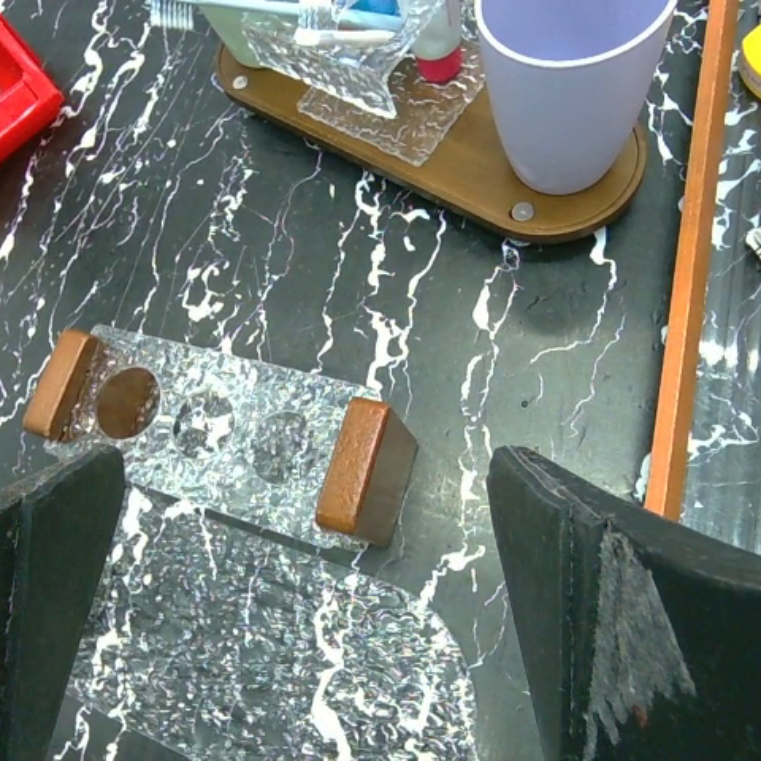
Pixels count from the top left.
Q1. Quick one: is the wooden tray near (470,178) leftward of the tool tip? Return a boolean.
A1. false

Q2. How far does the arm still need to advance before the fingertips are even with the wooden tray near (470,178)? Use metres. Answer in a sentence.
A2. Projected onto the approach axis, the distance from the fingertips to the wooden tray near (470,178) comes to 0.233 m.

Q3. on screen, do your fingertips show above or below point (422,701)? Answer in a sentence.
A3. In the 2D image, the fingertips are above point (422,701).

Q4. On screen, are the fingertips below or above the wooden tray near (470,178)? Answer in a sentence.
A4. The fingertips appear below the wooden tray near (470,178) in the picture.

